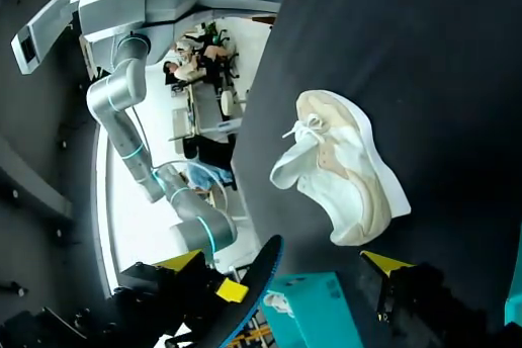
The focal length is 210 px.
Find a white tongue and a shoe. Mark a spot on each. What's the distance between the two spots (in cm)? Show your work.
White tongue: at (296, 161), depth ≈ 28.0 cm
Shoe: at (335, 163), depth ≈ 27.5 cm
Gap across the image ≈ 5.1 cm
Depth gap = 28.0 - 27.5 = 0.5 cm
Total distance = √(gap across the image² + depth gap²) = √(5.1² + 0.5²) = 5.1 cm
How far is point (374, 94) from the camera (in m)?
0.30
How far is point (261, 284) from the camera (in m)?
0.21
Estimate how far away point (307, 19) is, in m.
0.38
